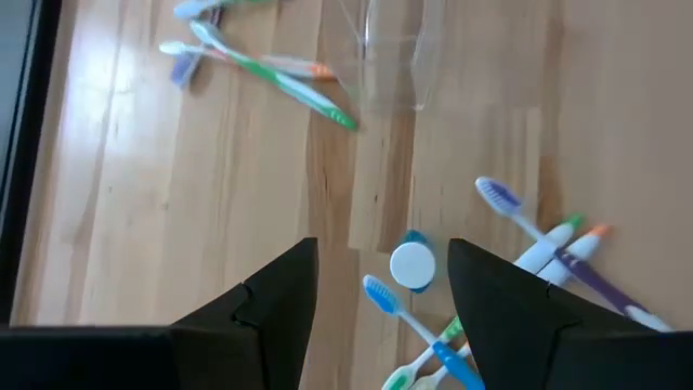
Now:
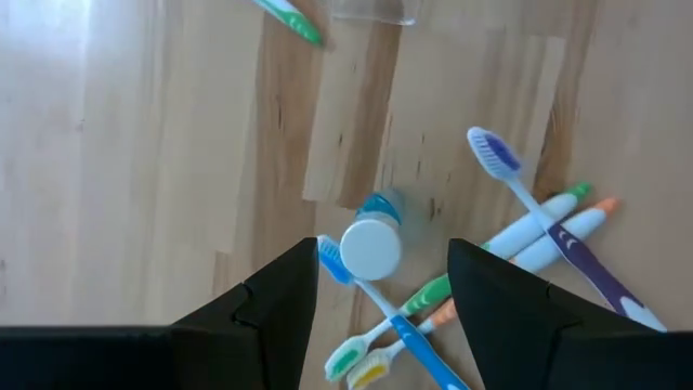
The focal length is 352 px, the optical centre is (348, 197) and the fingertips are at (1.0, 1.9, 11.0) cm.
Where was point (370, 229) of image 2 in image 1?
[409, 248]
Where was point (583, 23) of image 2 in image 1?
[552, 97]
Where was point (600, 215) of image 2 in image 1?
[596, 239]
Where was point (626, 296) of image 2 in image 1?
[632, 304]
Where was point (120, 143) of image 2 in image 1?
[197, 217]
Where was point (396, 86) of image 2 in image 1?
[416, 154]
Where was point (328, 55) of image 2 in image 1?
[361, 135]
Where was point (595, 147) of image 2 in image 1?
[581, 186]
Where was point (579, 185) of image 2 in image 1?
[574, 216]
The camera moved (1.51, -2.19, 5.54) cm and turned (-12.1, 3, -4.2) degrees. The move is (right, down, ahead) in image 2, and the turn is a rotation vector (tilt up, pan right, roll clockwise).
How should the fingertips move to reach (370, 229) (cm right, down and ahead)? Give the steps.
Match in image 1: (409, 248)
Lens distortion: small
With the camera's turn undone = (409, 248) rotated by (12.1, -3, 4.2) degrees = (389, 177)
Parallax in y = 177 - 229 = -52 px
Pixels from centre = 177 - 197 = -20 px
Depth = (focal length * move down - pixels from centre * move ahead) / parallax = (352 * (-2.19) - (-20) * 5.54) / (-52) = (-770.88 - (-110.8)) / (-52) = -660.08 / (-52) = 12.7 cm
Right of the camera = (x - centre x) * depth / focal length = (370 - 348) * 12.7 / 352 = 0.8 cm
Down from the camera = (y - centre y) * depth / focal length = (229 - 197) * 12.7 / 352 = 1.2 cm
From the fingertips = (right, down, depth) - fingertips = (0.8, 1.2, 12.7) - (1.0, 1.9, 11.0) = (-0.2, -0.7, 1.7) cm
Between the fingers? no
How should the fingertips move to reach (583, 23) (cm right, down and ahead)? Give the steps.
Match in image 1: (552, 97)
Lens distortion: small
With the camera's turn undone = (552, 97) rotated by (12.1, -3, 4.2) degrees = (553, 31)
Parallax in x = 553 - 583 = -30 px
Pixels from centre = 553 - 348 = 205 px
Depth = (focal length * move right - pixels from centre * move ahead) / parallax = (352 * 1.51 - 205 * 5.54) / (-30) = (531.52 - 1135.7) / (-30) = -604.18 / (-30) = 20.1 cm
Right of the camera: about 13.6 cm
Down from the camera: about -10.1 cm
From the fingertips = (right, down, depth) - fingertips = (13.6, -10.1, 20.1) - (1.0, 1.9, 11.0) = (12.6, -12.0, 9.1) cm
Between the fingers? no
